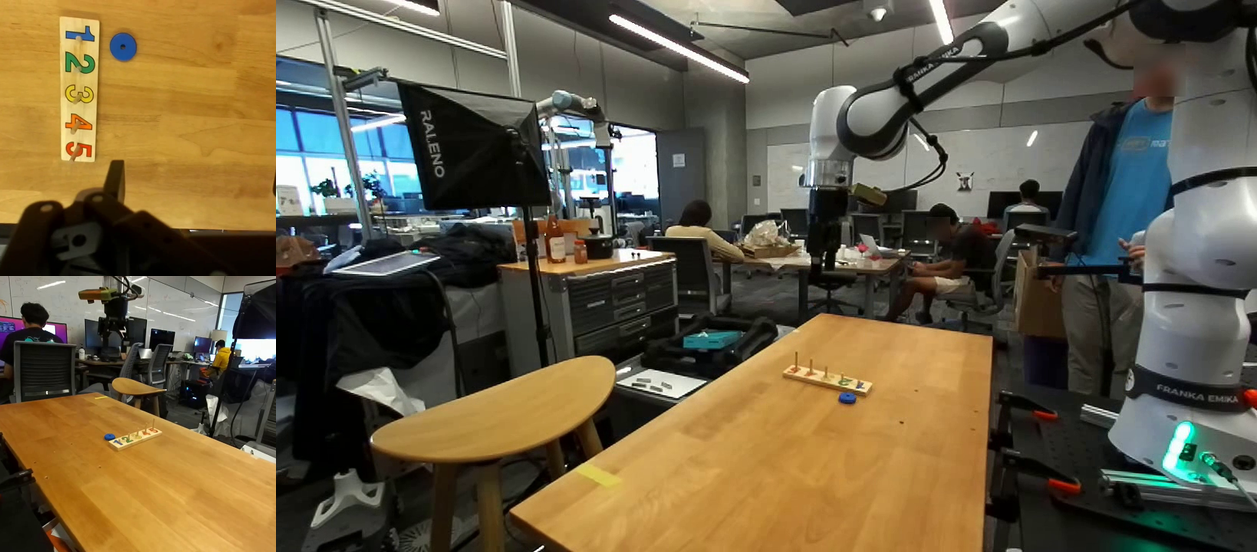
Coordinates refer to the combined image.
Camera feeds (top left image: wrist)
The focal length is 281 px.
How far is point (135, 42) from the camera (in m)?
0.408
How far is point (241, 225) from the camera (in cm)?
54.4
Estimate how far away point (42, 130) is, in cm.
45.3
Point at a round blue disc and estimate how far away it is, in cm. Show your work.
Pixel: (123, 54)
Edges: (123, 32), (123, 61)
Apparent span = 61 - 32 = 29 px
Actual span ~ 4.0 cm
Depth = focal length * actual span / apparent span = 281 * 4.0 / 29 = 38.8 cm
